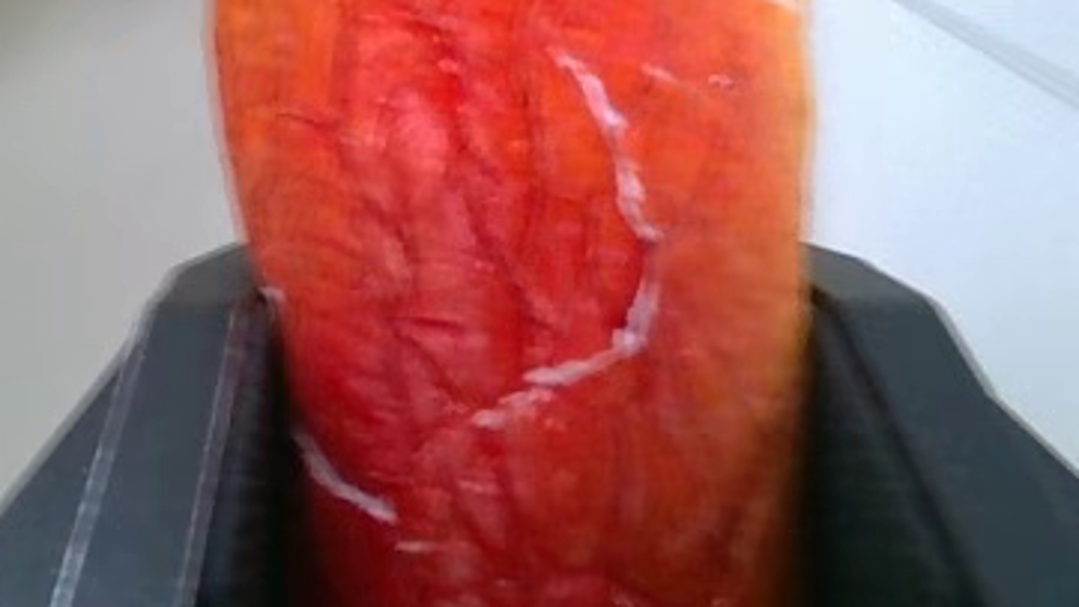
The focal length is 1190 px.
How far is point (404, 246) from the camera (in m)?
0.063
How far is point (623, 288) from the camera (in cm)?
6.1
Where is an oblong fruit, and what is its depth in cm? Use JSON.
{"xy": [512, 67], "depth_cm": 6.4}
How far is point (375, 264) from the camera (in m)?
0.064
